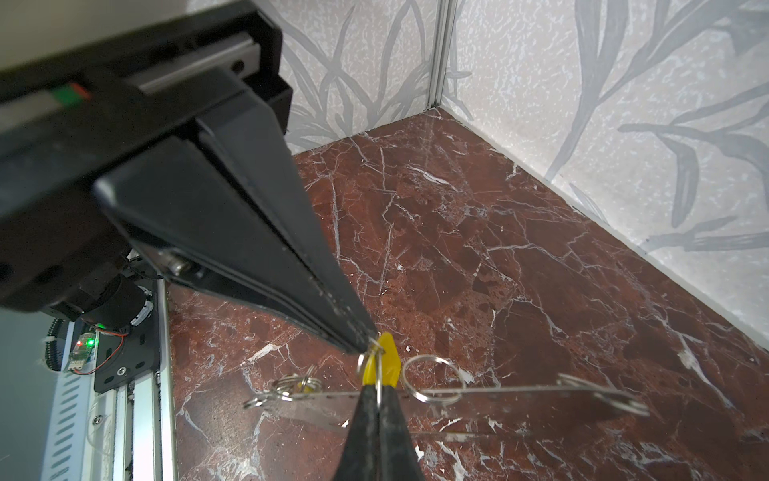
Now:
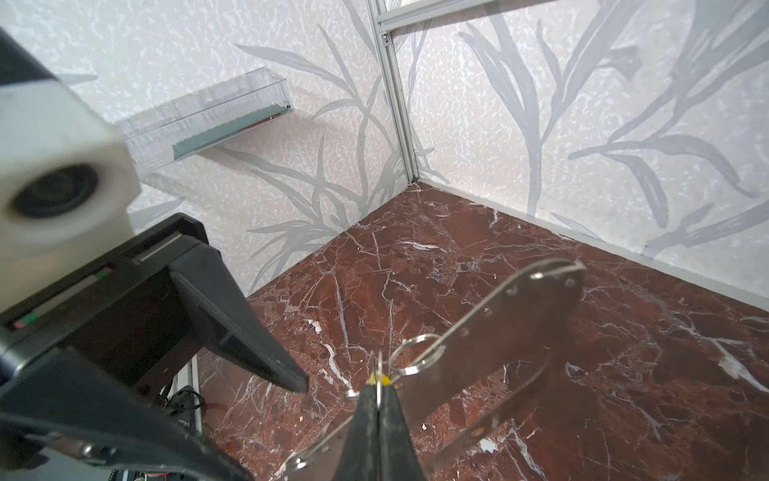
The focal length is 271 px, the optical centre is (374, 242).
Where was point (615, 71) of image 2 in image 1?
[728, 39]
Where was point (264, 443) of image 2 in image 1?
[238, 329]
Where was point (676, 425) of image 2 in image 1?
[630, 394]
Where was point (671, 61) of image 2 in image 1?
out of view
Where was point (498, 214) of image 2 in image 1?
[517, 168]
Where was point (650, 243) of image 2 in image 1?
[652, 238]
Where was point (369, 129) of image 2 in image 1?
[406, 21]
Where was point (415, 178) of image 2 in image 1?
[435, 103]
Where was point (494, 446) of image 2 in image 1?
[471, 378]
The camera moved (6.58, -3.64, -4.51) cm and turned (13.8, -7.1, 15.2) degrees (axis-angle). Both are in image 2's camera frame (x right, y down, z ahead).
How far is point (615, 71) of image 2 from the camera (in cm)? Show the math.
In image 1: (728, 39)
Lens distortion: small, but non-square pixels can throw off triangulation
Depth ≈ 38.1 cm
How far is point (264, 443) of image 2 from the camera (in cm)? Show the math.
In image 1: (238, 329)
Lens distortion: small, but non-square pixels can throw off triangulation
Depth ≈ 40.9 cm
